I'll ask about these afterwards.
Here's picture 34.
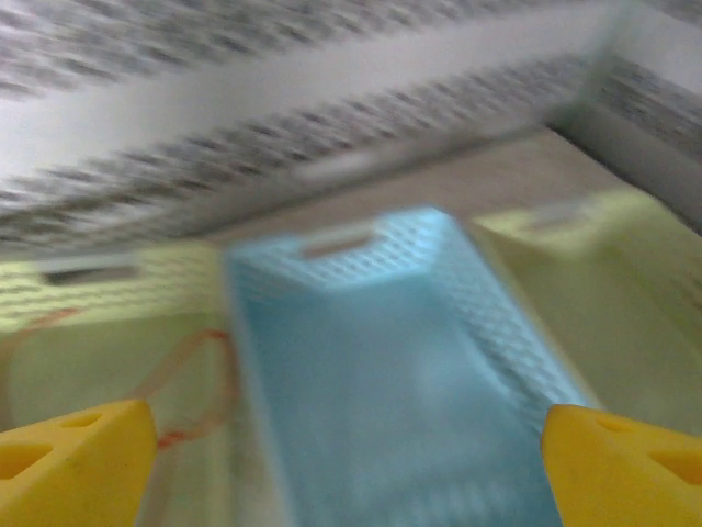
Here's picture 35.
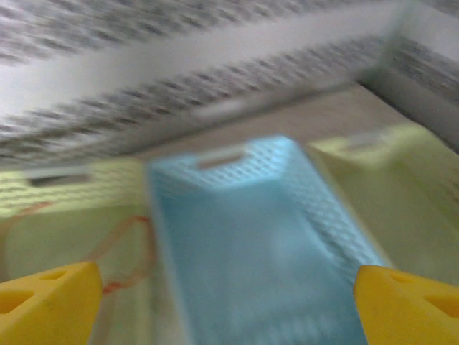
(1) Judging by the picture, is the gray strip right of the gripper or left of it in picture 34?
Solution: left
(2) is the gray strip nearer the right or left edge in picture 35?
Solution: left
